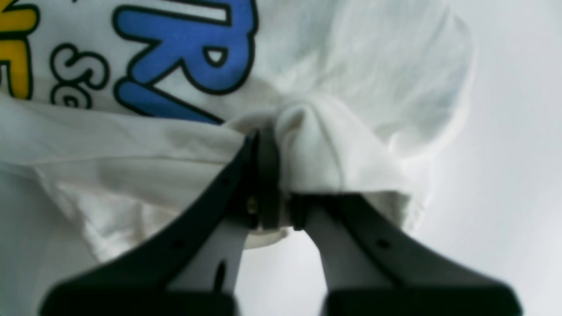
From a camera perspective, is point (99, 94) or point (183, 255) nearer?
point (183, 255)

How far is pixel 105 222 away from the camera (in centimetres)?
13.5

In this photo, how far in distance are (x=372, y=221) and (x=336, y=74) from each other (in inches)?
3.52

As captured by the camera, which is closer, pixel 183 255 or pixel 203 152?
pixel 183 255

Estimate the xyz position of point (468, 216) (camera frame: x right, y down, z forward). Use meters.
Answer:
(0.135, 0.042, 0.172)

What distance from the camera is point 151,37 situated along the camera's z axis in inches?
5.44

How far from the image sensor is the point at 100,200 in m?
0.133

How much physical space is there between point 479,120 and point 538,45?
58 millimetres

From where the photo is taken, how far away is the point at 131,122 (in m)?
0.131

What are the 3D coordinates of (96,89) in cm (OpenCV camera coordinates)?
(-10.9, -4.1, 14.1)

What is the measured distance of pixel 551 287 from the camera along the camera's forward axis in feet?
0.628

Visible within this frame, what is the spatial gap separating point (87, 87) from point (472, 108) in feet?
0.788

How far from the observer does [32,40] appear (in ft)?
0.439

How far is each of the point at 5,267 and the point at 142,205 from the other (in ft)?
0.353

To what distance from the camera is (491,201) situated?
0.172 metres

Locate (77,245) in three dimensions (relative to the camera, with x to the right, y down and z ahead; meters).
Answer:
(-0.122, 0.052, 0.143)

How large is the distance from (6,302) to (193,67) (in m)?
0.198

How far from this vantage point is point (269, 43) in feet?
0.449

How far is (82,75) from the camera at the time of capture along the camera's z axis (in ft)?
0.457
